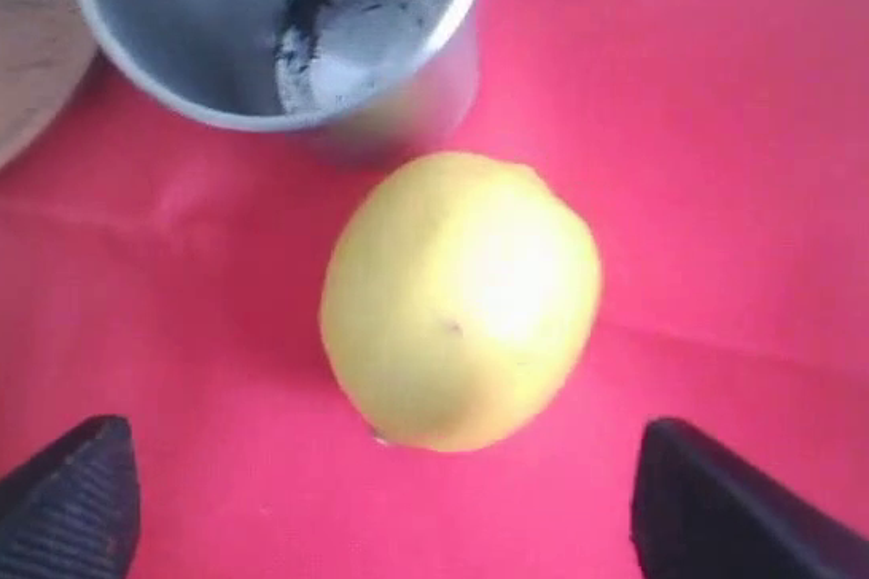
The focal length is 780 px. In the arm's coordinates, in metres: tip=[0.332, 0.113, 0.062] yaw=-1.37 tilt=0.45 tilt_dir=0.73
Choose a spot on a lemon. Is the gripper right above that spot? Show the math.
Lemon: pixel (459, 295)
Where the gripper would land: (429, 431)
Gap right in the picture ≈ 0.007 m
Gap up in the picture ≈ 0.027 m
Picture right, in the arm's axes = (cos(yaw), sin(yaw)) = (cos(-1.37), sin(-1.37)) = (0.199, -0.980)
Picture up, in the arm's axes = (-sin(yaw), cos(yaw)) = (0.980, 0.199)
Move = gap right × picture right + gap up × picture up = 0.007 × (0.199, -0.980) + 0.027 × (0.980, 0.199) = (0.028, -0.001) m
Target = tip + move = (0.332, 0.113) + (0.028, -0.001) = (0.360, 0.112) m
Distance to move = √(0.028² + (-0.001)²) = 0.028 m
Lined up (within 0.02 m)? 0.028 ≥ 0.02, so no
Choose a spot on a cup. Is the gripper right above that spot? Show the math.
Cup: pixel (293, 0)
Where the gripper would land: (429, 431)
Gap right in the picture ≈ -0.048 m
Gap up in the picture ≈ 0.106 m
Picture right, in the arm's axes = (cos(yaw), sin(yaw)) = (cos(-1.37), sin(-1.37)) = (0.199, -0.980)
Picture up, in the arm's axes = (-sin(yaw), cos(yaw)) = (0.980, 0.199)
Move = gap right × picture right + gap up × picture up = -0.048 × (0.199, -0.980) + 0.106 × (0.980, 0.199) = (0.094, 0.068) m
Target = tip + move = (0.332, 0.113) + (0.094, 0.068) = (0.426, 0.181) m
Distance to move = √(0.094² + 0.068²) = 0.116 m
Lined up (within 0.02 m)? 0.116 ≥ 0.02, so no
